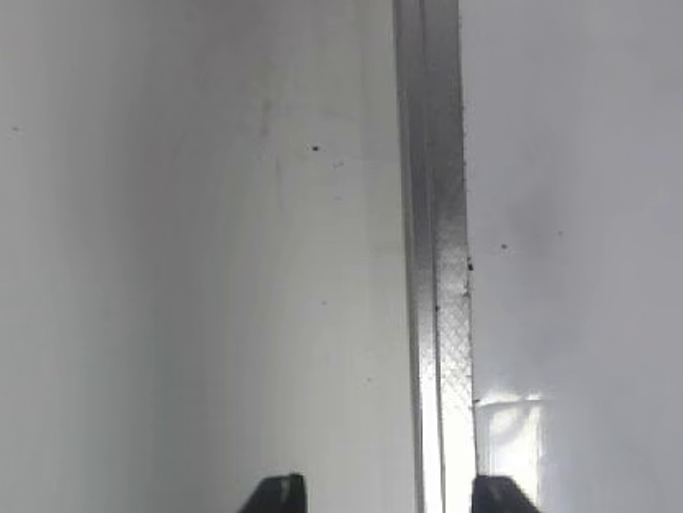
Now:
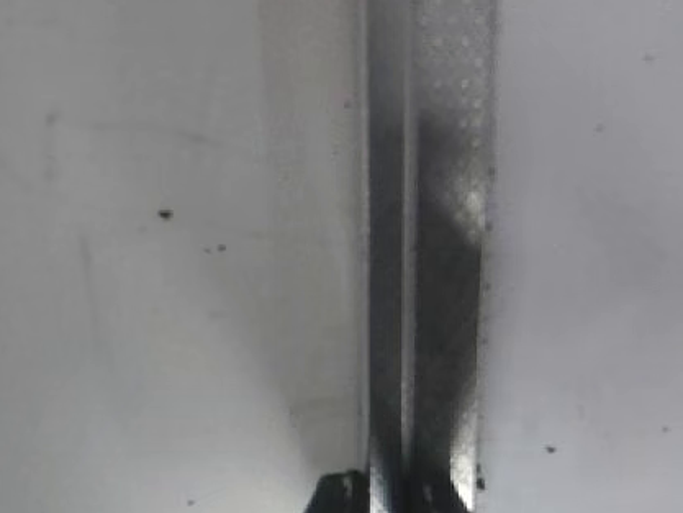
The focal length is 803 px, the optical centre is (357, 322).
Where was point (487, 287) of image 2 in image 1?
[459, 177]
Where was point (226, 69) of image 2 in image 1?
[338, 83]
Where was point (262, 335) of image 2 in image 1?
[353, 207]
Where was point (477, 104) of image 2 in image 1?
[448, 91]
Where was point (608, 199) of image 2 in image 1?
[512, 132]
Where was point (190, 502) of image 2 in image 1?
[318, 299]
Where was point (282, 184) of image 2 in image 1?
[362, 133]
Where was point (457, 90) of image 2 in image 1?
[439, 86]
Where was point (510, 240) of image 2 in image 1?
[468, 154]
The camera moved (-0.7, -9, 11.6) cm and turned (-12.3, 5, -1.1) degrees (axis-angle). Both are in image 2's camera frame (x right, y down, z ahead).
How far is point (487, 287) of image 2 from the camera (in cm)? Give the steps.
Same point in image 1: (459, 177)
Lens distortion: small
Corrected for the turn = (459, 177) rotated by (12.3, -5, 1.1) degrees = (397, -8)
Disparity in y = -8 - 287 = -295 px
Pixels from centre = -8 - 322 = -330 px
Depth = (focal length · move down - pixels from centre · move ahead) / disparity = (803 · (-9) - (-330) · 11.6) / (-295) = (-7227 - (-3828)) / (-295) = -3399 / (-295) = 11.5 cm
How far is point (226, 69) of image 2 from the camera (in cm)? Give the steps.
Same point in image 1: (338, 83)
Lens distortion: small
Corrected for the turn = (338, 83) rotated by (12.3, -5, 1.1) degrees = (269, -124)
Disparity in y = -124 - 69 = -193 px
Pixels from centre = -124 - 322 = -446 px
Depth = (focal length · move down - pixels from centre · move ahead) / disparity = (803 · (-9) - (-446) · 11.6) / (-193) = (-7227 - (-5173.6)) / (-193) = -2053.4 / (-193) = 10.6 cm
